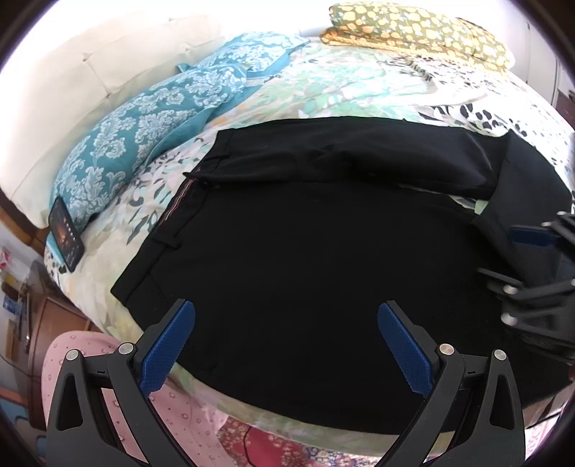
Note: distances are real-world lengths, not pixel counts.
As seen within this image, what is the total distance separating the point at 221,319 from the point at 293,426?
10.8 centimetres

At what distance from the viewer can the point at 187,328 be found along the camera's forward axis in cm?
9.8

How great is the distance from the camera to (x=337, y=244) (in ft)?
0.618

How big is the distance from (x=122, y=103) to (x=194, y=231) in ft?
2.072

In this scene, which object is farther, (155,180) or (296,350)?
(155,180)

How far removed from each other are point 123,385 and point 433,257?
213 millimetres

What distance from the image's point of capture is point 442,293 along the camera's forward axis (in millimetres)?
140

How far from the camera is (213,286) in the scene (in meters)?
0.193

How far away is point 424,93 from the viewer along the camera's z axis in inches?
14.41

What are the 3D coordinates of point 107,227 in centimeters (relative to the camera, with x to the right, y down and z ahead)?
(-34.0, -2.0, 32.6)

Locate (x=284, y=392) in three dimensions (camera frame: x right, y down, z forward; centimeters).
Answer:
(0.0, 11.1, 13.2)

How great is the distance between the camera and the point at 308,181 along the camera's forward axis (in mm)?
236

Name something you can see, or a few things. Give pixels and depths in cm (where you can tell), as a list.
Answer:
- floral bedsheet (359, 86): 42.2 cm
- headboard (72, 90)
- folded orange-patterned blanket (424, 32)
- phone (66, 235)

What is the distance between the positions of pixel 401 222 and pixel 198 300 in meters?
0.201

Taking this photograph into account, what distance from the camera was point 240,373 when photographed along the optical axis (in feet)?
0.474

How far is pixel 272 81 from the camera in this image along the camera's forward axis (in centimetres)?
55.8

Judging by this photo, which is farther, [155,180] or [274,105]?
[274,105]

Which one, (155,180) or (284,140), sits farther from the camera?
(155,180)
